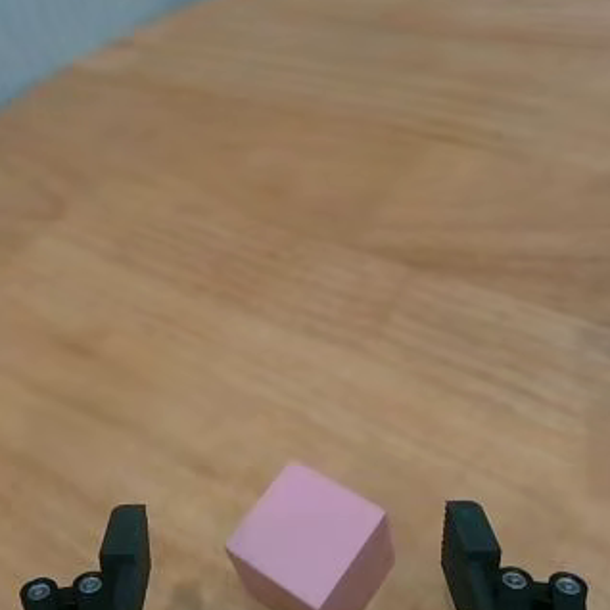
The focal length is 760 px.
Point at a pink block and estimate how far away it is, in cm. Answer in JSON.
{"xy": [309, 551], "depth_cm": 18.4}
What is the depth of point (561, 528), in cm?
20.6
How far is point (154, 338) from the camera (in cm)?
28.7
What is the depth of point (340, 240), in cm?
30.2
